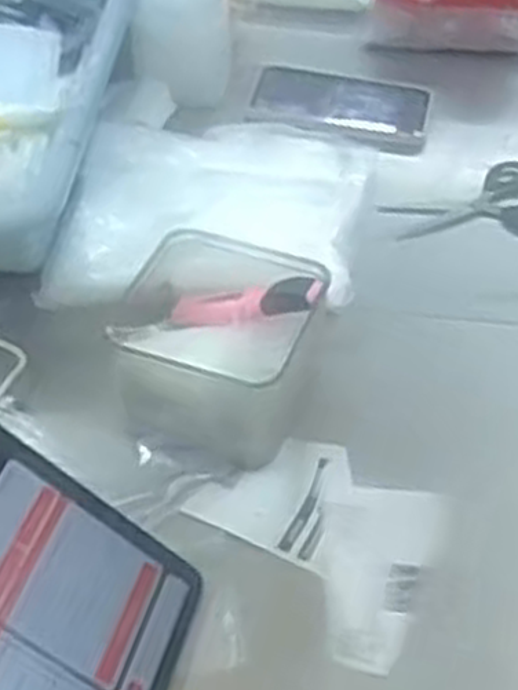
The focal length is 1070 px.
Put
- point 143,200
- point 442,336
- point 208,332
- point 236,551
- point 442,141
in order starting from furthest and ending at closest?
point 442,141 → point 143,200 → point 442,336 → point 208,332 → point 236,551

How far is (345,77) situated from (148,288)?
400mm

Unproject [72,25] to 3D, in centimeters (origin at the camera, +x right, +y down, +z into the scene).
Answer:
(-16.7, -28.9, 96.8)

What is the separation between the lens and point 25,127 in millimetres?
793

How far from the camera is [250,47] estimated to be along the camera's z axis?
103.3 cm

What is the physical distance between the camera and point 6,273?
0.795 meters

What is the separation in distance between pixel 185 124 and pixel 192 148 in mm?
52

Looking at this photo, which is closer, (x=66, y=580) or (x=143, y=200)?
(x=66, y=580)

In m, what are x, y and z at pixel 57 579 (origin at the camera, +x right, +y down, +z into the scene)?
(-0.100, 0.117, 0.561)

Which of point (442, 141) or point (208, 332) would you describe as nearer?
point (208, 332)

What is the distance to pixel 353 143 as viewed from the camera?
93.5 centimetres

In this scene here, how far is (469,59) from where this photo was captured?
3.485ft

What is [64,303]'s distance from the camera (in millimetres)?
766

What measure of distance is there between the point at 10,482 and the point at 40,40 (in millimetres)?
460

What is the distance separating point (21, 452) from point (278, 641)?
17.3cm

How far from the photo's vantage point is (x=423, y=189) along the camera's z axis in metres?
0.928

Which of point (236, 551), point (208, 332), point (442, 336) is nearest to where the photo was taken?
point (236, 551)

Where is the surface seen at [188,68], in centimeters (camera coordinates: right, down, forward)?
(-6.4, -25.4, 97.7)

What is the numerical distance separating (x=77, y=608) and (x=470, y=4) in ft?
2.434

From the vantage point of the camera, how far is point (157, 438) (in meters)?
0.667

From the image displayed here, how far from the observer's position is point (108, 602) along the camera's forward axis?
1.881ft

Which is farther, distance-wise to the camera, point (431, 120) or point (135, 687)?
point (431, 120)
